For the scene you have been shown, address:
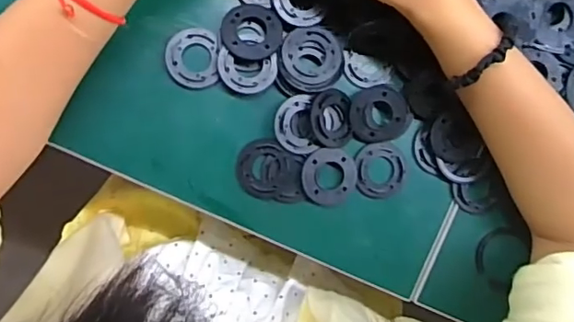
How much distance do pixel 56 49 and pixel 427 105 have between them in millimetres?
269

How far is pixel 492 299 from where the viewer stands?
1.420 ft

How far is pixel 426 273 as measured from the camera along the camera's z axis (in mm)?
433

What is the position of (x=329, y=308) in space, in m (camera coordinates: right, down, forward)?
(0.034, 0.118, 0.431)

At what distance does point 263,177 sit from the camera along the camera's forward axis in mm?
407

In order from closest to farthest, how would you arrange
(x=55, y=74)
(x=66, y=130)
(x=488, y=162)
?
(x=55, y=74) < (x=66, y=130) < (x=488, y=162)

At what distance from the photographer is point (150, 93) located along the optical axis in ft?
1.30

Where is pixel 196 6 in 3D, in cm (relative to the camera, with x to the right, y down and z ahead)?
(-6.8, -11.7, 39.9)

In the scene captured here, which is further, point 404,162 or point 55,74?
point 404,162

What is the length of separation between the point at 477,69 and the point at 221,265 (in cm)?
29.7

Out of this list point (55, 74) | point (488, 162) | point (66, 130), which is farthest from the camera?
point (488, 162)

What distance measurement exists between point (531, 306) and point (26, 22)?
37.3 centimetres

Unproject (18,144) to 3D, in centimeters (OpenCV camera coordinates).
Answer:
(-18.1, -1.1, 36.9)

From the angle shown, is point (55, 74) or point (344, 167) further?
point (344, 167)

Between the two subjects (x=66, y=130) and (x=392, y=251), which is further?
(x=392, y=251)

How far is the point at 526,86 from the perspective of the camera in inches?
14.22

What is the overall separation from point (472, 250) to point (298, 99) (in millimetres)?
191

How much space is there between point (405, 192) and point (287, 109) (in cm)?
11.8

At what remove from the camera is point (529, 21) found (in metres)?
0.39

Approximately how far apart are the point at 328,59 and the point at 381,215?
0.13 metres

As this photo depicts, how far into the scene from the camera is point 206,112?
402 millimetres

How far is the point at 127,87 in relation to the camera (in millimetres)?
393

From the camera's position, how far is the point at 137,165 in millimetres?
403
